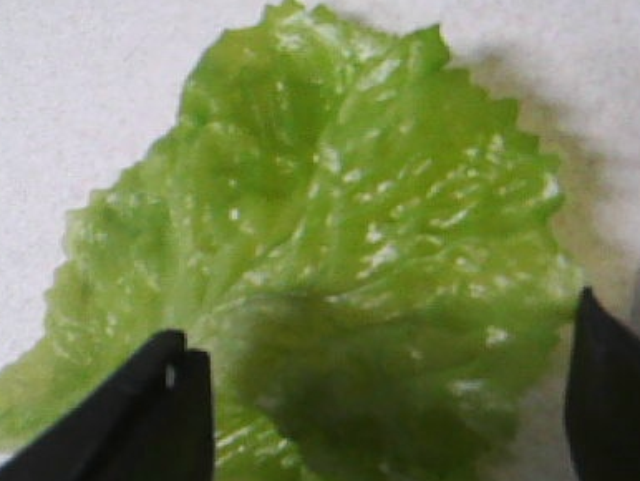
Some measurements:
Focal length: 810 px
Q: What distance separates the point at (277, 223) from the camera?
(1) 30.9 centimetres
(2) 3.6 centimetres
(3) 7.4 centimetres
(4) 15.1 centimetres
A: (4) 15.1 centimetres
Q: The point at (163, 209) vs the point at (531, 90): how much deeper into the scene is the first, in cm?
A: 2.5 centimetres
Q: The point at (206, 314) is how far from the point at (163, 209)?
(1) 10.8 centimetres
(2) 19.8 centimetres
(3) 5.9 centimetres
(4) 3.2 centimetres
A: (4) 3.2 centimetres
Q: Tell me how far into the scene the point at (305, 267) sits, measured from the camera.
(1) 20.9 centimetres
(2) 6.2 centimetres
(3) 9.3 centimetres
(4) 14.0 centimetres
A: (4) 14.0 centimetres
